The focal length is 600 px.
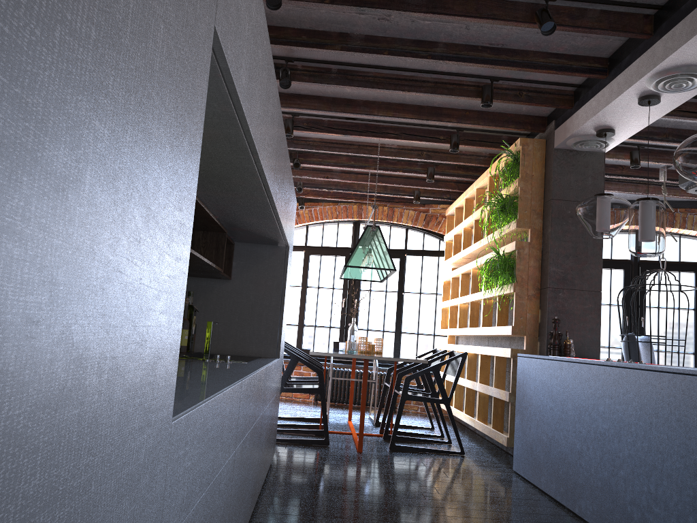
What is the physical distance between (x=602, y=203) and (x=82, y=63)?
3906 millimetres

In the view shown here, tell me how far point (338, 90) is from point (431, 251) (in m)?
3.58

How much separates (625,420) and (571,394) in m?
0.61

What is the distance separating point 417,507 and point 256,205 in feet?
5.90

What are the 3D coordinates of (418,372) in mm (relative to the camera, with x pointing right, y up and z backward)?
(564, -868, -4879)

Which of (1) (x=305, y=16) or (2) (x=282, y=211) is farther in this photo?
(1) (x=305, y=16)

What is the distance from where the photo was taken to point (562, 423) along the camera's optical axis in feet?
11.6

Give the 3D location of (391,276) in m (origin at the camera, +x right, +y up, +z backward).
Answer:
(3.25, -0.86, -45.34)

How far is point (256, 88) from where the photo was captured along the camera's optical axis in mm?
1739

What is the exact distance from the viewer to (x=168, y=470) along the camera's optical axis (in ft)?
3.38

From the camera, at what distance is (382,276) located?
6.18 meters

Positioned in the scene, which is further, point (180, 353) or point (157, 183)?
point (180, 353)

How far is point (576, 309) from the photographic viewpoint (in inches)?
176

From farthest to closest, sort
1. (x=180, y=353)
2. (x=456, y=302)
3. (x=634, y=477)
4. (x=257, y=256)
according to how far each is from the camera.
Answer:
(x=456, y=302)
(x=257, y=256)
(x=180, y=353)
(x=634, y=477)

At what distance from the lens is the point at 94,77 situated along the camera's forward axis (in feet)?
1.92

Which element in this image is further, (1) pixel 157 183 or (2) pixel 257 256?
(2) pixel 257 256

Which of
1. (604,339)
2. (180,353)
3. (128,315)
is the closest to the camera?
(128,315)

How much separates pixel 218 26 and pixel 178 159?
14.2 inches

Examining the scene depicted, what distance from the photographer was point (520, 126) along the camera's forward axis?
4797mm

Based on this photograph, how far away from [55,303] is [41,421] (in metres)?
0.10

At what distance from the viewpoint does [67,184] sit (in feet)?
1.79

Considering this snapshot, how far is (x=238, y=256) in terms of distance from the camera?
153 inches

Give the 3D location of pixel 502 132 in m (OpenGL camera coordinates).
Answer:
(1.33, 1.15, -5.22)
